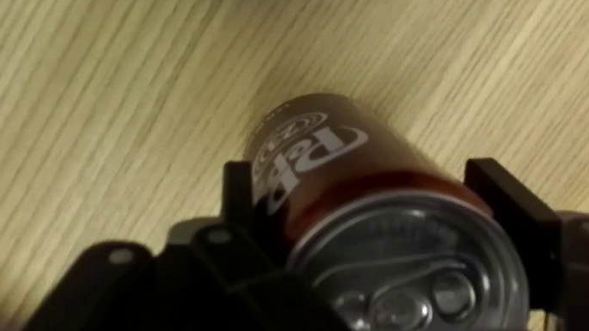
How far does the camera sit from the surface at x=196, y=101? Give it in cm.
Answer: 23.6 cm
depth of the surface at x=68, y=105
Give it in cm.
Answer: 23.0 cm
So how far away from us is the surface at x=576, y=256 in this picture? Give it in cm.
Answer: 12.2 cm
